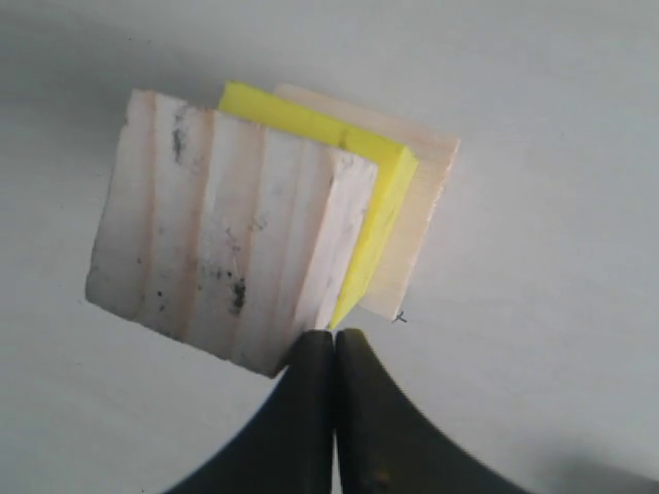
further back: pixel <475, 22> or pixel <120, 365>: pixel <120, 365>
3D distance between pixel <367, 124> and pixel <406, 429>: 151 millimetres
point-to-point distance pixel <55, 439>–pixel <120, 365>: 78 millimetres
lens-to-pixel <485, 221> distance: 277 millimetres
